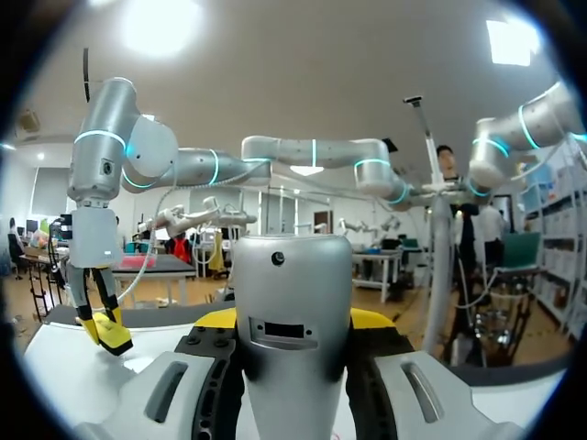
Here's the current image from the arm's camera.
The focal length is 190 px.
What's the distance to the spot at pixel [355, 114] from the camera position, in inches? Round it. 89 inches
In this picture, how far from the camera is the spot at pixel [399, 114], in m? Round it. 2.05 metres
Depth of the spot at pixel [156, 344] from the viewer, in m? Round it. 0.25 metres
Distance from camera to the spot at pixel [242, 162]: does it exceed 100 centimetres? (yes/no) No
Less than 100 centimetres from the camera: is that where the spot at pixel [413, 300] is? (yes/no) No
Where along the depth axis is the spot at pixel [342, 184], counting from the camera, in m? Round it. 4.57 metres
